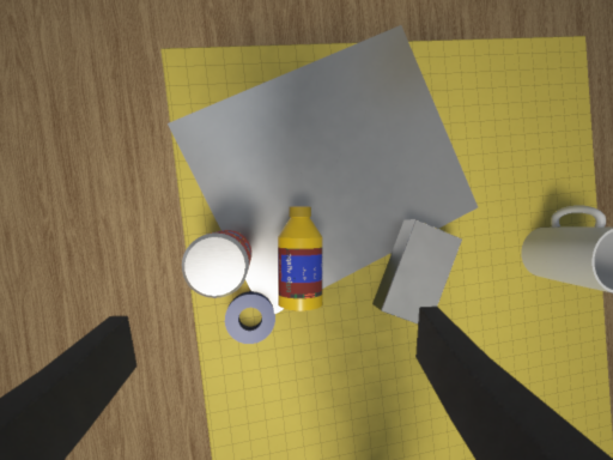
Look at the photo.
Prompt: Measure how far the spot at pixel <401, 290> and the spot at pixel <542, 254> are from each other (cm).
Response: ~22.2 cm

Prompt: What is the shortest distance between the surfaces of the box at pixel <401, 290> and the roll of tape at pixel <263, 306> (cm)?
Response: ~14.4 cm

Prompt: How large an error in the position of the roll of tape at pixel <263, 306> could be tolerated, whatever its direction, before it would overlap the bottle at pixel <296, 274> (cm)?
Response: ~1.0 cm

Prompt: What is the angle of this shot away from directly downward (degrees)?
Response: ~8 degrees

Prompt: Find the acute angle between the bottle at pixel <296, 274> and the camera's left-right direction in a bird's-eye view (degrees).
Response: ~90 degrees

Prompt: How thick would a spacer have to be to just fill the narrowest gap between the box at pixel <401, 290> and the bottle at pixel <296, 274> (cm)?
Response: ~8.2 cm

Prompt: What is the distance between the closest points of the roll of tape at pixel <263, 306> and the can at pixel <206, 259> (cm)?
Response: ~2.6 cm

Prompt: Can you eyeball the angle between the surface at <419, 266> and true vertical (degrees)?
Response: ~90 degrees

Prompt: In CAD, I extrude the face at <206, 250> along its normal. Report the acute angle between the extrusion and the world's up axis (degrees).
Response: ~0 degrees

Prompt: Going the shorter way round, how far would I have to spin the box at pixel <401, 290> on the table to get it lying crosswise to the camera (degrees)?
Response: ~69 degrees

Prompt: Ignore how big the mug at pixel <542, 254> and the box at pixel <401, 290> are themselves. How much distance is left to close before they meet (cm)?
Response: ~12.8 cm

